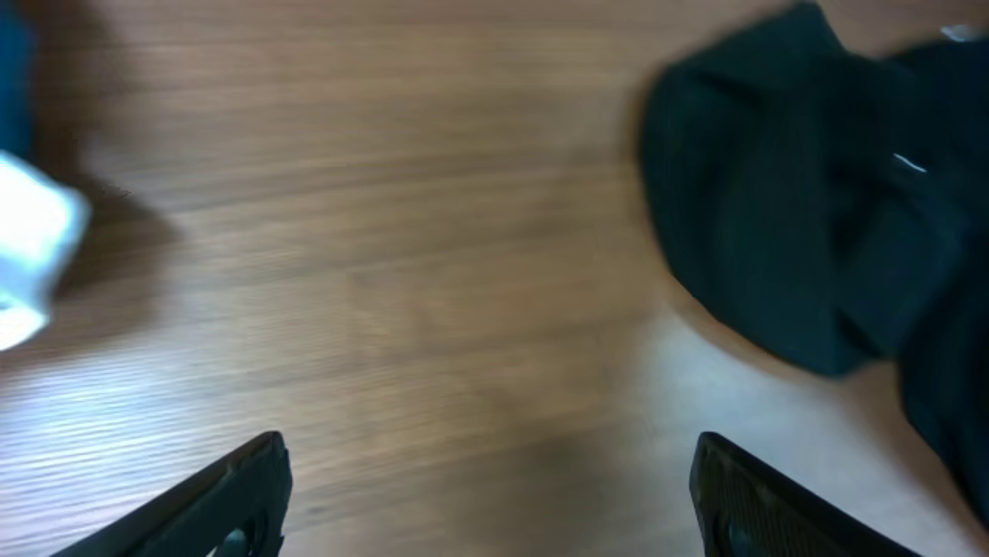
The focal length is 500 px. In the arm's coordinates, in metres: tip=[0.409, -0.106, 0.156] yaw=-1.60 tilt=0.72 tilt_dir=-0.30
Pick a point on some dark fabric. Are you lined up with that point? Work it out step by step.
Dark fabric: at (815, 146)
Going straight down, the gripper lands at: (416, 420)
Offset right in the picture ≈ 0.234 m
Offset up in the picture ≈ 0.164 m
Picture right, in the arm's axes = (cos(yaw), sin(yaw)) = (cos(-1.60), sin(-1.60)) = (-0.029, -1.000)
Picture up, in the arm's axes = (-sin(yaw), cos(yaw)) = (1.000, -0.029)
Move = offset right * picture right + offset up * picture up = 0.234 * (-0.029, -1.000) + 0.164 * (1.000, -0.029) = (0.157, -0.239) m
New position = tip + move = (0.409, -0.106) + (0.157, -0.239) = (0.566, -0.345) m
Distance to move = sqrt(0.157^2 + (-0.239)^2) = 0.286 m
Lined up (within 0.02 m)? 0.286 >= 0.02, so no
